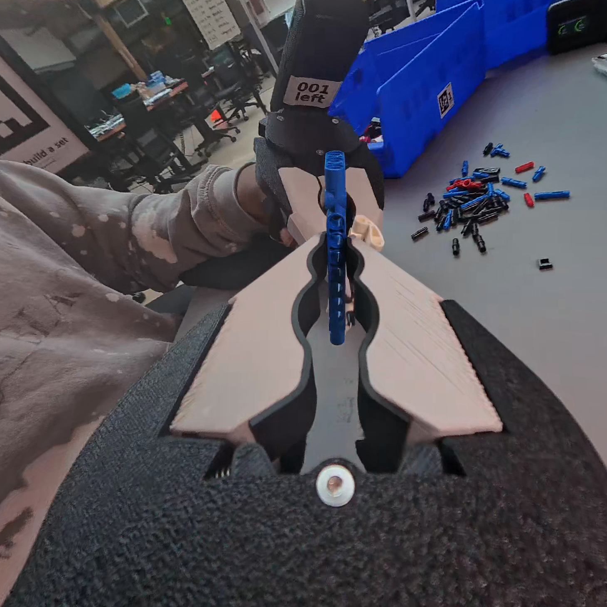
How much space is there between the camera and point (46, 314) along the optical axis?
0.305m

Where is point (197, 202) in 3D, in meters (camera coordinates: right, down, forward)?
(-0.110, -0.109, 0.361)

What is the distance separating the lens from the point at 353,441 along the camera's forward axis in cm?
20.1

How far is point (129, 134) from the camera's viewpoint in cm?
304.0

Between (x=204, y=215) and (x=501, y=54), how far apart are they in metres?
0.500

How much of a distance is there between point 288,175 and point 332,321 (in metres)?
0.123

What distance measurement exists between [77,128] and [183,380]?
0.844m

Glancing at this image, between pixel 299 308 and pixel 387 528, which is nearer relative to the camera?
pixel 387 528

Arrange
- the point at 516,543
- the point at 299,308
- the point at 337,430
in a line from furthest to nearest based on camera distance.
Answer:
1. the point at 337,430
2. the point at 299,308
3. the point at 516,543

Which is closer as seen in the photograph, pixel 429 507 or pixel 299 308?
pixel 429 507

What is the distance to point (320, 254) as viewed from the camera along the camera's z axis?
120mm

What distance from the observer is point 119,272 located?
1.443ft

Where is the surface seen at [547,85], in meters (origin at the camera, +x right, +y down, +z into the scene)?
(0.298, -0.265, 0.352)

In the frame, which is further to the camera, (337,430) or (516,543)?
(337,430)

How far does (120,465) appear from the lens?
0.065 m

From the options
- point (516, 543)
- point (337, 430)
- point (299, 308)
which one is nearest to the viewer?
point (516, 543)

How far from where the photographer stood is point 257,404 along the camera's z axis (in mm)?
72

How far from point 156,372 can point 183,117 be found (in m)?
5.044

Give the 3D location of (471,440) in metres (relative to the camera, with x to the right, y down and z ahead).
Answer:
(0.032, 0.025, 0.062)

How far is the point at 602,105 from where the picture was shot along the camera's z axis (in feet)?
0.918

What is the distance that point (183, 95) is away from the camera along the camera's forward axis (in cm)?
415.6

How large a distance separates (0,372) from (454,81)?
53.5 cm

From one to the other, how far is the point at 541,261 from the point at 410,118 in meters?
0.231
